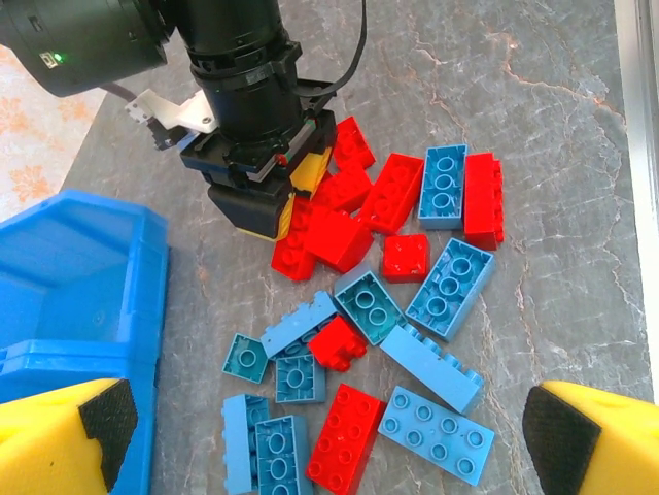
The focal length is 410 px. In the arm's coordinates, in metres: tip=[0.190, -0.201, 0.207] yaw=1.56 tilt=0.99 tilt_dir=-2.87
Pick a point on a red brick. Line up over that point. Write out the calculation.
Red brick: pixel (332, 239)
Spot straight below the gripper: (454, 434)
Offset right in the image ~ -0.072 m
Offset up in the image ~ 0.142 m
Image right, in the arm's axes = (cos(yaw), sin(yaw)) = (cos(1.56), sin(1.56)) = (0.011, 1.000)
Image up, in the arm's axes = (-sin(yaw), cos(yaw)) = (-1.000, 0.011)
Move = offset right * image right + offset up * image up = -0.072 * (0.011, 1.000) + 0.142 * (-1.000, 0.011) = (-0.143, -0.070) m
Goal = tip + move = (0.190, -0.201) + (-0.143, -0.070) = (0.047, -0.271) m
Length of the move = sqrt((-0.143)**2 + (-0.070)**2) = 0.159 m
Already lined up (within 0.02 m)? 0.159 >= 0.02, so no
